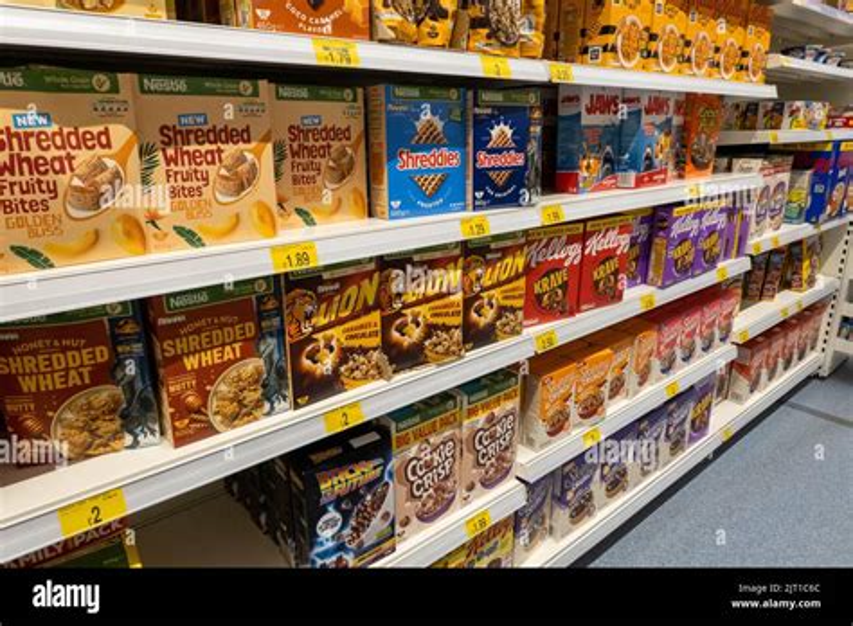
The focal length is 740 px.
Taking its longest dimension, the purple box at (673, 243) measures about 0.27 m.
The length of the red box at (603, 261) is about 0.27 m.
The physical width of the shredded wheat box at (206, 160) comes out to 0.23 m.
